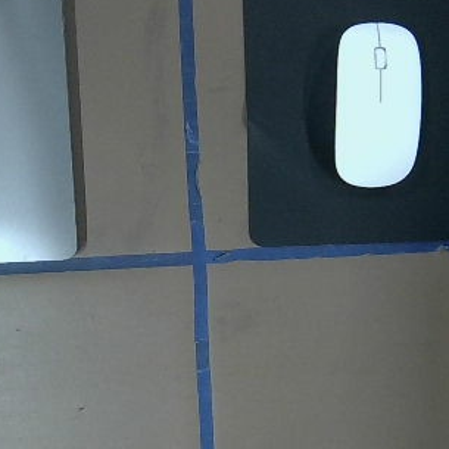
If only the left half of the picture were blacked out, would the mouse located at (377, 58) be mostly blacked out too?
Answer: no
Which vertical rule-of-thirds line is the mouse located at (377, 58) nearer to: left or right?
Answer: right
